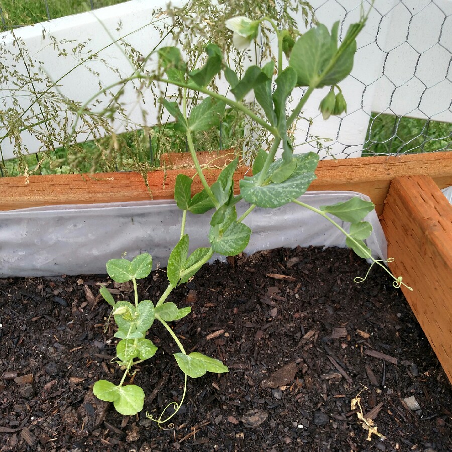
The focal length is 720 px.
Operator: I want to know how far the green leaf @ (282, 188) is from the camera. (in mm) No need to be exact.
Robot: 525
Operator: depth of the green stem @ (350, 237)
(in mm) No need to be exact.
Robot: 600
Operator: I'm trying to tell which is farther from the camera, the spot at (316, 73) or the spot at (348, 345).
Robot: spot at (348, 345)
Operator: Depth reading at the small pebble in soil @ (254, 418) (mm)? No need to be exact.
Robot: 594
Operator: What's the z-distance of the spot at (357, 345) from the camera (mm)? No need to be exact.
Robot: 650
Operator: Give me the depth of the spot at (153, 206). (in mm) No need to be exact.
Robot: 673
